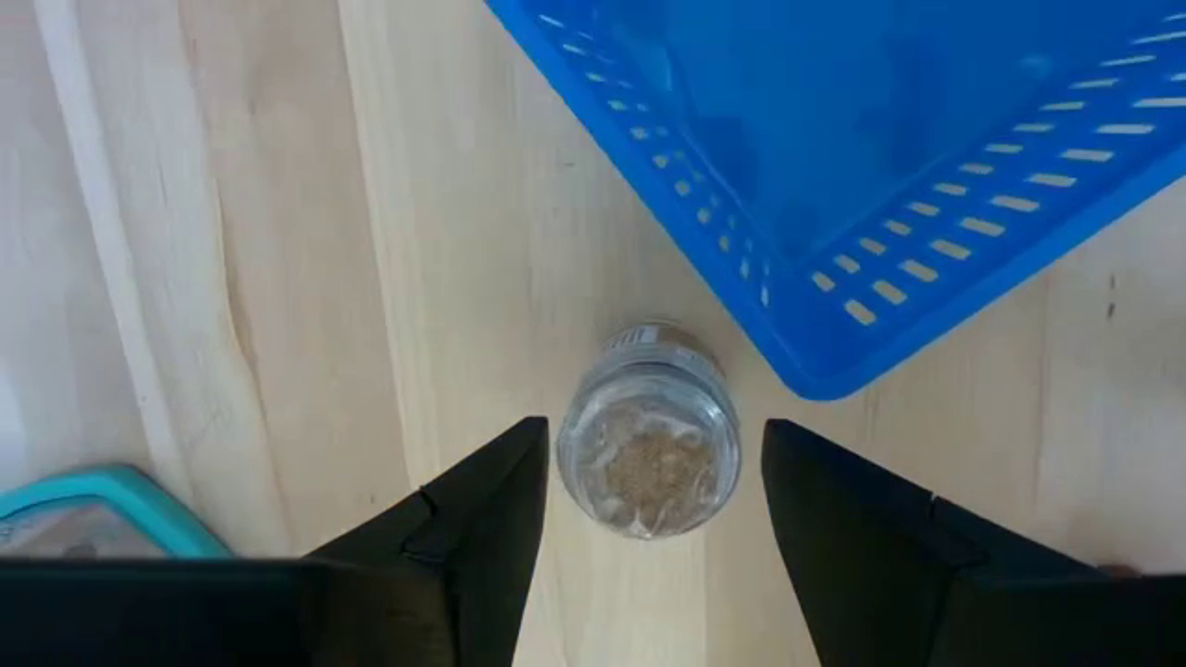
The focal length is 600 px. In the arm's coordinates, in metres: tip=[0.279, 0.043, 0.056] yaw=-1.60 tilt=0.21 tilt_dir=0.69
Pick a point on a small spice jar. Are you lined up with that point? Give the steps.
Small spice jar: pixel (649, 453)
Going straight down, the gripper lands at: (656, 428)
Error right in the image ≈ -0.002 m
Error up in the image ≈ -0.005 m
Image right, in the arm's axes = (cos(yaw), sin(yaw)) = (cos(-1.60), sin(-1.60)) = (-0.029, -1.000)
Image up, in the arm's axes = (-sin(yaw), cos(yaw)) = (1.000, -0.029)
Move = error right × image right + error up × image up = -0.002 × (-0.029, -1.000) + (-0.005) × (1.000, -0.029) = (-0.005, 0.002) m
Target = tip + move = (0.279, 0.043) + (-0.005, 0.002) = (0.274, 0.045) m
Length of the move = √((-0.005)² + 0.002²) = 0.005 m
Lined up (within 0.02 m)? 0.005 < 0.02, so yes
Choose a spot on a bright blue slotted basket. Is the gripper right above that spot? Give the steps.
Bright blue slotted basket: pixel (875, 149)
Going straight down, the gripper lands at: (656, 428)
Error right in the image ≈ 0.052 m
Error up in the image ≈ 0.059 m
Image right, in the arm's axes = (cos(yaw), sin(yaw)) = (cos(-1.60), sin(-1.60)) = (-0.029, -1.000)
Image up, in the arm's axes = (-sin(yaw), cos(yaw)) = (1.000, -0.029)
Move = error right × image right + error up × image up = 0.052 × (-0.029, -1.000) + 0.059 × (1.000, -0.029) = (0.057, -0.054) m
Target = tip + move = (0.279, 0.043) + (0.057, -0.054) = (0.336, -0.011) m
Length of the move = √(0.057² + (-0.054)²) = 0.079 m
Lined up (within 0.02 m)? 0.079 ≥ 0.02, so no
